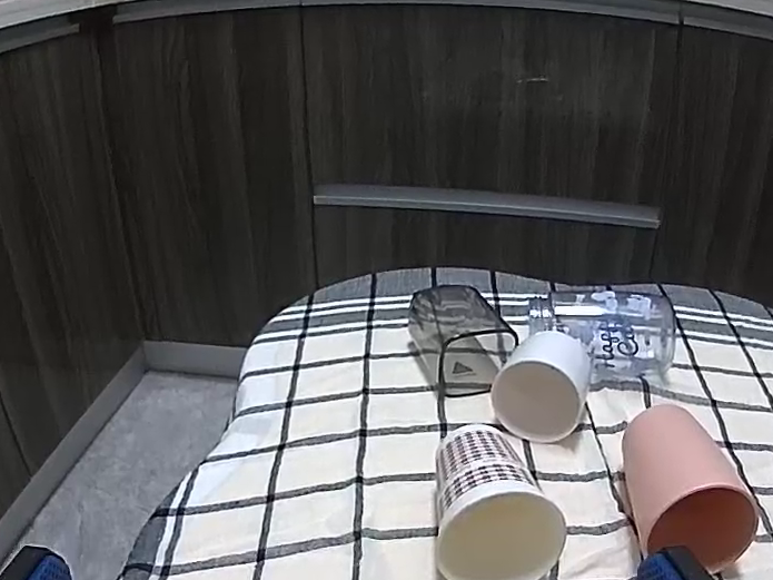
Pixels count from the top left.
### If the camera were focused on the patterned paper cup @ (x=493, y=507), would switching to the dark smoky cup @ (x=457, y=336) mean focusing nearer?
no

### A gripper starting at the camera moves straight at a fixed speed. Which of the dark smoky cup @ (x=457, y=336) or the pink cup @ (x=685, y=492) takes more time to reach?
the dark smoky cup

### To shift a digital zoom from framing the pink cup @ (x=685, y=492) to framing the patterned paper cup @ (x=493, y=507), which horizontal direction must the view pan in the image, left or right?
left

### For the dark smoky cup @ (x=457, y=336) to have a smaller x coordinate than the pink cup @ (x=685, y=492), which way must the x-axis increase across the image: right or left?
right

